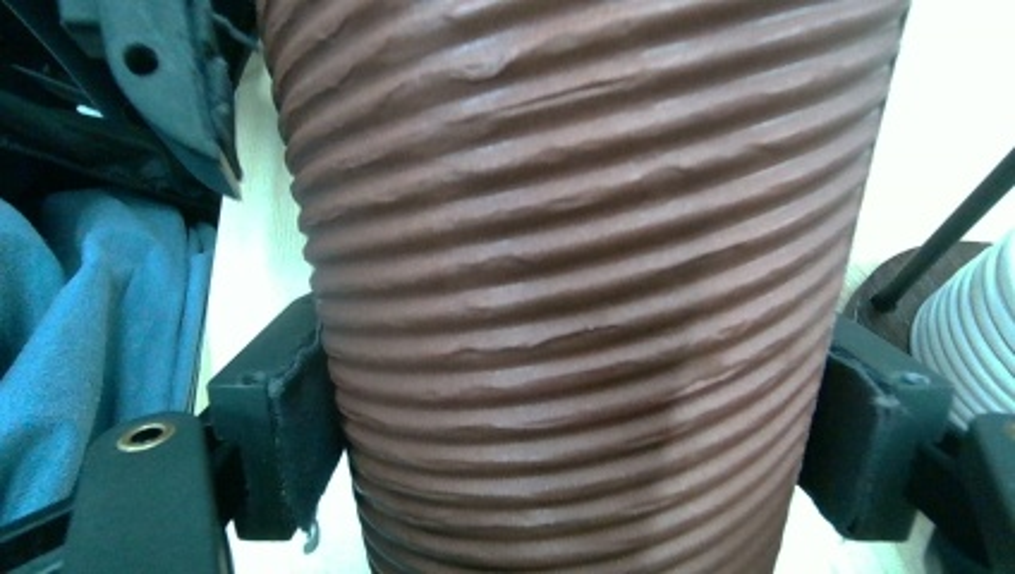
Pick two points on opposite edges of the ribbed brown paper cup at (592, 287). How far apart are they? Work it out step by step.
Real span ≈ 6.2 cm
Endpoints: (314, 287), (839, 287)
Span in the image = 839 - 314 = 525 px
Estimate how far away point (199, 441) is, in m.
0.062
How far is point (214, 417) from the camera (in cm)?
6.5
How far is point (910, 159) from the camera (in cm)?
23.9
